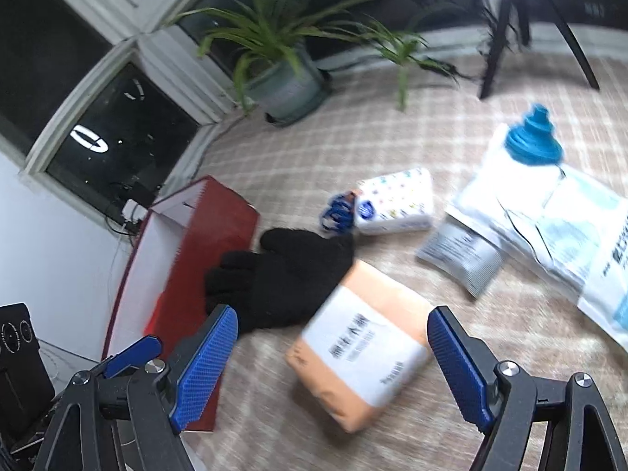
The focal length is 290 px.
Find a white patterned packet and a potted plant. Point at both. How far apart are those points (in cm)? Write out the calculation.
White patterned packet: pixel (397, 199), depth ≈ 25.8 cm
Potted plant: pixel (284, 81), depth ≈ 41.6 cm
Gap in the image plane ≈ 25.3 cm
Depth gap = 41.6 - 25.8 = 15.8 cm
Distance = sqrt(gap in the image plane^2 + depth gap^2) = sqrt(25.3^2 + 15.8^2) = 29.8 cm
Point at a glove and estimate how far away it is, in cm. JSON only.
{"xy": [284, 276], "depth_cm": 30.5}
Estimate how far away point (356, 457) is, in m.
0.184
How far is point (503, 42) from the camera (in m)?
0.226
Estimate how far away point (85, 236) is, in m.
0.447
